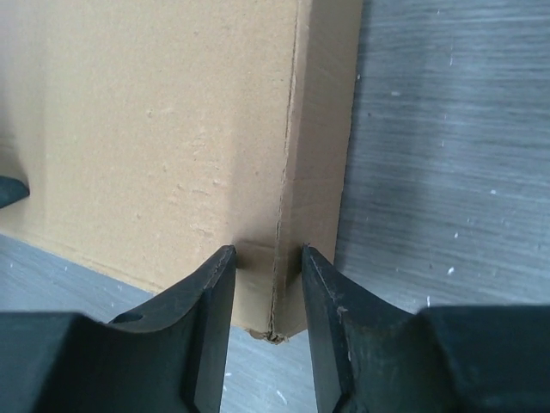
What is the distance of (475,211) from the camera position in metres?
0.15

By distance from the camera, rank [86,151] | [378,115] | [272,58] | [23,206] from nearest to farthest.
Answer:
1. [272,58]
2. [378,115]
3. [86,151]
4. [23,206]

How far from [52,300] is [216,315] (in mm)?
347

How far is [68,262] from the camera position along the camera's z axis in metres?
0.34

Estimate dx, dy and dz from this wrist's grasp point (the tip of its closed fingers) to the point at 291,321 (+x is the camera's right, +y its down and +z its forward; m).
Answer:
(0.012, 0.031, 0.000)

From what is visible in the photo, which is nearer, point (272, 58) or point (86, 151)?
point (272, 58)

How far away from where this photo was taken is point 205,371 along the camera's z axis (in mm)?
87

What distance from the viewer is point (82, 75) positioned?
0.648ft

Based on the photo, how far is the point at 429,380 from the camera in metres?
0.04

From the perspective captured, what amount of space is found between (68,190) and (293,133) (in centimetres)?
16.0

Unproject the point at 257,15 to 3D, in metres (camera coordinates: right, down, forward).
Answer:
(-0.005, -0.079, 0.136)

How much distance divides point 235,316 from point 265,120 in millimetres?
86

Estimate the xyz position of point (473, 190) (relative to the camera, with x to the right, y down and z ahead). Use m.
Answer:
(0.094, -0.009, 0.154)

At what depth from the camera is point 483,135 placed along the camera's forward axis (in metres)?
0.15

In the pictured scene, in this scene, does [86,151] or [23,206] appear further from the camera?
[23,206]

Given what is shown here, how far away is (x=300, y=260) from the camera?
14.8cm

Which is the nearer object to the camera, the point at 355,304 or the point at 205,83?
the point at 355,304

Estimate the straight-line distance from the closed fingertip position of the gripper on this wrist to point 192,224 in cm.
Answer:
3.8

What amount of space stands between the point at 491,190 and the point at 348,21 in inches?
4.02

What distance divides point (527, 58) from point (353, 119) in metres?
0.08

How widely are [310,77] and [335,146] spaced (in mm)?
40

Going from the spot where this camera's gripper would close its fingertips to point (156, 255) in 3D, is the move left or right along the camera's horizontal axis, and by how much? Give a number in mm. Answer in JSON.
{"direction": "left", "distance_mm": 57}

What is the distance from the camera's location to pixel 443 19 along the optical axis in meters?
0.15

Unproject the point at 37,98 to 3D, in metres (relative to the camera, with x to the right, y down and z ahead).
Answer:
(-0.156, -0.075, 0.224)

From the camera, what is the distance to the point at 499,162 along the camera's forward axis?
0.487 feet

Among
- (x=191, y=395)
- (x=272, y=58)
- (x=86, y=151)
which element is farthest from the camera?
(x=86, y=151)

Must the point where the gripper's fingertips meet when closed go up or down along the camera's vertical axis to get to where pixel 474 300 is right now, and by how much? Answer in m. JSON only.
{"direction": "down", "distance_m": 0.025}
